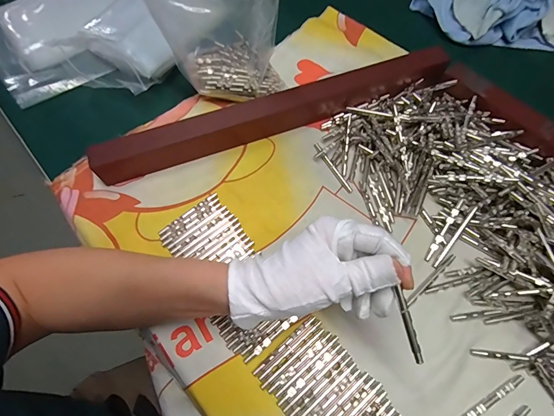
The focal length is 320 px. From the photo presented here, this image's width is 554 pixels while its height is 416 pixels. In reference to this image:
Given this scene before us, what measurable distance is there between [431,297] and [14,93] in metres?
0.500

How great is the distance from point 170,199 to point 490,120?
0.342 m

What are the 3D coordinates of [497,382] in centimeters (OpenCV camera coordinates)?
(17.9, 14.1, 26.3)

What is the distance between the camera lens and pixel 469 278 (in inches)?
11.70

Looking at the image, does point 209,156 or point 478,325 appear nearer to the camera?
point 478,325

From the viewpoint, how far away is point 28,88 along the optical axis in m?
0.383

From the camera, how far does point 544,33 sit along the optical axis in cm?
41.0

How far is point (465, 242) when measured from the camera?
1.021ft

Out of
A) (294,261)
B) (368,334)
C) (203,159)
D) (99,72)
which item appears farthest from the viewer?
(99,72)

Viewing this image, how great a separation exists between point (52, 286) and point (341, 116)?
0.321 meters

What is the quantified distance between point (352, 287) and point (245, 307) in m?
0.071

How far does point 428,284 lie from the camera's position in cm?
29.5

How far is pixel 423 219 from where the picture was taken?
1.066ft

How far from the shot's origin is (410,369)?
26.8 centimetres

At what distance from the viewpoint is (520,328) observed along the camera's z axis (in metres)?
0.282

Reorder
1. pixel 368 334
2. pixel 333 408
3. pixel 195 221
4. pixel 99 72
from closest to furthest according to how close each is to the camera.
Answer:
pixel 333 408 → pixel 368 334 → pixel 195 221 → pixel 99 72

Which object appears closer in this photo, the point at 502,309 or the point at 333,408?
the point at 333,408

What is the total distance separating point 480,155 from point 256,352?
286mm

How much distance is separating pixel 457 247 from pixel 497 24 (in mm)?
301

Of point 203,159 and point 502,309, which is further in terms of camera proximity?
point 203,159

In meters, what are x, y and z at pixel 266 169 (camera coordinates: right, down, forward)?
(-0.011, -0.042, 0.348)

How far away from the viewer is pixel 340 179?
1.131 ft

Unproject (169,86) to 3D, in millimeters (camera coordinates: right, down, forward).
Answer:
(-140, -159, 423)
